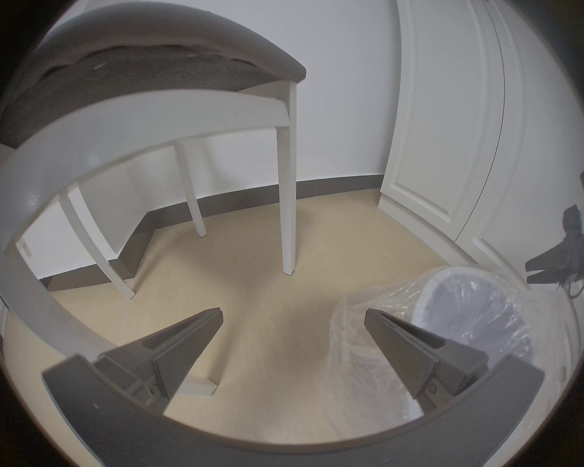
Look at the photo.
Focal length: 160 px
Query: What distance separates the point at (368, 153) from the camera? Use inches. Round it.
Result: 30 inches.
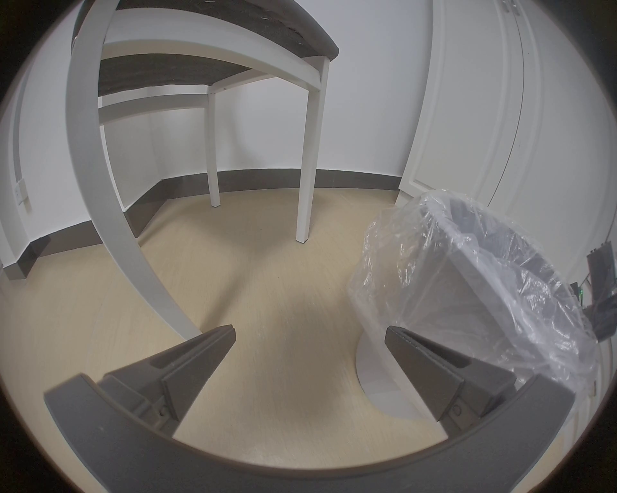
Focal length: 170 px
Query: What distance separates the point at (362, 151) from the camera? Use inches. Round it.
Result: 30 inches.
